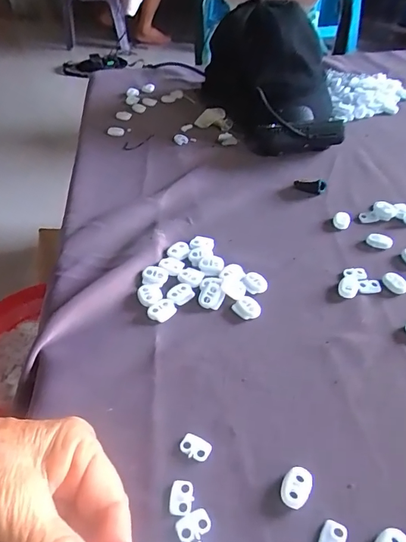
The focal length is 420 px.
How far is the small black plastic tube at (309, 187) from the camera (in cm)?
46.1
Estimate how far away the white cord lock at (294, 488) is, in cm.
24.3
